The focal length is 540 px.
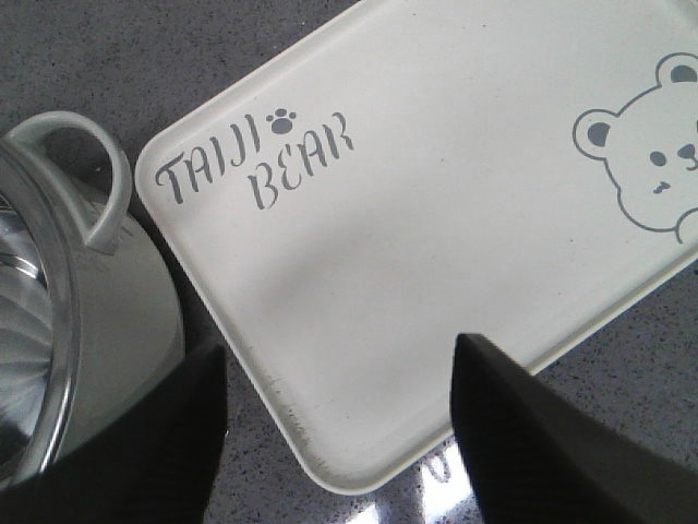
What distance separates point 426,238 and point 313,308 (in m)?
0.085

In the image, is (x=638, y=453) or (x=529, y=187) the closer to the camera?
(x=638, y=453)

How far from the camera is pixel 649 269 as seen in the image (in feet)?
1.073

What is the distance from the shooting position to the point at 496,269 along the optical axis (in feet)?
1.106

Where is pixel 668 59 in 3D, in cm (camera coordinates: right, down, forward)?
(21.8, -11.8, 35.8)

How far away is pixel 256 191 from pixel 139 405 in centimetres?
28.9

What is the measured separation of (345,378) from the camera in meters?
0.327

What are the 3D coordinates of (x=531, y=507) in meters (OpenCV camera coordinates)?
(0.029, 0.039, 0.080)

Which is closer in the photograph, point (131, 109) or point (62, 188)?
point (62, 188)

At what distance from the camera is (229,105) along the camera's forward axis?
385 mm

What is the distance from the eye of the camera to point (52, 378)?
22.0 cm

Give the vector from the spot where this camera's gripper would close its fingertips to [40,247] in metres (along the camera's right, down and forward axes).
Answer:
(-0.129, -0.026, 0.116)

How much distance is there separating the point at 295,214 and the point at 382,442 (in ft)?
0.501

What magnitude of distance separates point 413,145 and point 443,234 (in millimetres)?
64

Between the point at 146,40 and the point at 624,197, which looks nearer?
the point at 624,197

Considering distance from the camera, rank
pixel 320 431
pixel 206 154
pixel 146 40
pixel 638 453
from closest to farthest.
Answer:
pixel 638 453 → pixel 320 431 → pixel 206 154 → pixel 146 40

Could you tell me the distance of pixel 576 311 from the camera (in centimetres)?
32.6

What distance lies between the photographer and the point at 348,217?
35.7 centimetres

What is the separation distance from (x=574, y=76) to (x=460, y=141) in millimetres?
87

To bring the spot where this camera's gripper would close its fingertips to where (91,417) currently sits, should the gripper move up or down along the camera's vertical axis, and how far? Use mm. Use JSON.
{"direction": "down", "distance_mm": 46}

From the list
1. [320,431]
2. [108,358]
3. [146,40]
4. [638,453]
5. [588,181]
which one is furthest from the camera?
[146,40]

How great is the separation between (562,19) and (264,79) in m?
0.210

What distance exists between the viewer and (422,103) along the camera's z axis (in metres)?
0.371

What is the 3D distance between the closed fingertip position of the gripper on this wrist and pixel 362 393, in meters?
0.213

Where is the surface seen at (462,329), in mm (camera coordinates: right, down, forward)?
(77, 55, 329)

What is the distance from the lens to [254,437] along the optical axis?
1.089 feet

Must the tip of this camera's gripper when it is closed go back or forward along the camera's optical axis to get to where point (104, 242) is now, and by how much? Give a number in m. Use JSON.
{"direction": "forward", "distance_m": 0.129}
